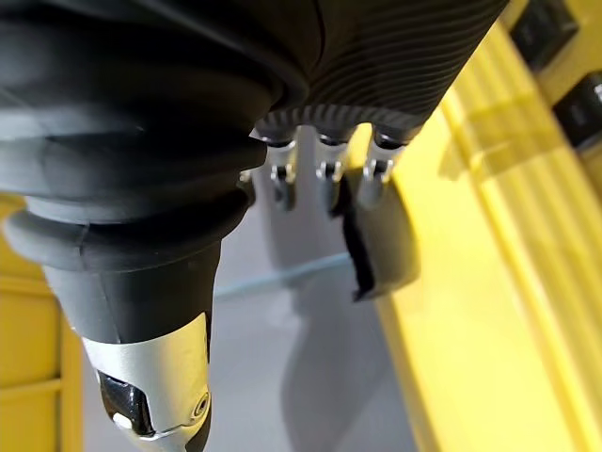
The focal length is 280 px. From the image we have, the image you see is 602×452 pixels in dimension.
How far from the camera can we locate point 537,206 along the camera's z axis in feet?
0.612

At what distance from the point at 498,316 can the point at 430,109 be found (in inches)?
6.87

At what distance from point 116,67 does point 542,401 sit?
258 millimetres

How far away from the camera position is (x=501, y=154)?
7.70 inches

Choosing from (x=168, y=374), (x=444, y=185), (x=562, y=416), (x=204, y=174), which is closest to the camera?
(x=204, y=174)

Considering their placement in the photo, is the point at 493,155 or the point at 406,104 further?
the point at 493,155

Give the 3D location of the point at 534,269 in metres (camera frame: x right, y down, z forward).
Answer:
(0.148, 0.019, 0.175)

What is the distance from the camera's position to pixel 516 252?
0.181 meters

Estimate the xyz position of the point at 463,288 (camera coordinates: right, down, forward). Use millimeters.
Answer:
(142, 42, 240)

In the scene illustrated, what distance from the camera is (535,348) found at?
17.4 cm

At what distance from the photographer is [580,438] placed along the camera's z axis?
0.153 metres

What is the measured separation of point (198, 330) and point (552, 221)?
8.82 inches

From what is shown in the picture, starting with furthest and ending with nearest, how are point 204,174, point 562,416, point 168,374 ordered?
1. point 562,416
2. point 168,374
3. point 204,174

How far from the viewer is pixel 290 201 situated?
172 millimetres

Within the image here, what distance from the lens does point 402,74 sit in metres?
0.080

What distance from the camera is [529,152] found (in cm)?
19.7

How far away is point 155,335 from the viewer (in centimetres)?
6.9

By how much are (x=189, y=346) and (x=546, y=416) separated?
22.2 cm

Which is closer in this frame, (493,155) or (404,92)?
(404,92)

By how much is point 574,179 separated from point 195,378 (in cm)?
26.0

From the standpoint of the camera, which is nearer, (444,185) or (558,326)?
(558,326)

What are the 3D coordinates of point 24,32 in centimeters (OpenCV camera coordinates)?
(-3.6, -2.7, 3.6)
